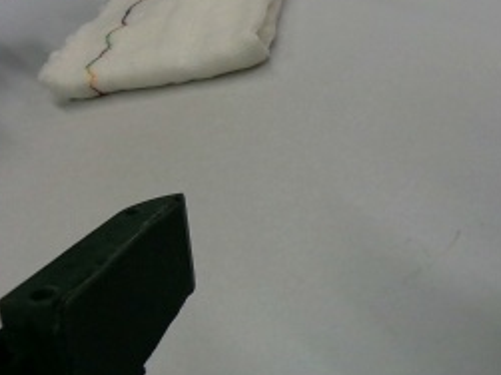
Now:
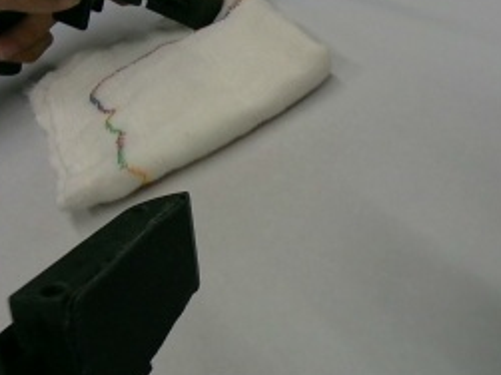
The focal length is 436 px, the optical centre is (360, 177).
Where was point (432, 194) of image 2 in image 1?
[341, 125]
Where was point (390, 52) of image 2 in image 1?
[321, 22]
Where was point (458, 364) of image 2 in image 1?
[346, 243]
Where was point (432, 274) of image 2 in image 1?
[334, 182]
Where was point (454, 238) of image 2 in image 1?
[355, 155]
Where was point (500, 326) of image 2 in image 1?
[383, 214]
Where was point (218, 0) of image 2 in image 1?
moved
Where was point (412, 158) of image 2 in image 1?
[329, 100]
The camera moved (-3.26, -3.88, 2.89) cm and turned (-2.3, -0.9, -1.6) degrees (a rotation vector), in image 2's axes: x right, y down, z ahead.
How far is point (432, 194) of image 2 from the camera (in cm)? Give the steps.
Same point in image 1: (341, 125)
Lens distortion: small
Without the rotation = (341, 125) rotated by (2.3, 0.9, 1.6) degrees = (349, 107)
Parallax in y = 107 − 194 = -87 px
Pixels from centre = 107 − 177 = -70 px
Depth = (focal length × move down − pixels from centre × move ahead) ÷ parallax = (436 × (-3.88) − (-70) × 2.89) ÷ (-87) = (-1691.68 − (-202.3)) ÷ (-87) = -1489.38 ÷ (-87) = 17.1 cm
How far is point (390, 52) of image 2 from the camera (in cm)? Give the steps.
Same point in image 1: (321, 22)
Lens distortion: small
Without the rotation = (321, 22) rotated by (2.3, 0.9, 1.6) degrees = (332, 1)
Parallax in x = 332 − 390 = -58 px
Pixels from centre = 332 − 360 = -28 px
Depth = (focal length × move right − pixels from centre × move ahead) ÷ parallax = (436 × (-3.26) − (-28) × 2.89) ÷ (-58) = (-1421.36 − (-80.92)) ÷ (-58) = -1340.44 ÷ (-58) = 23.1 cm
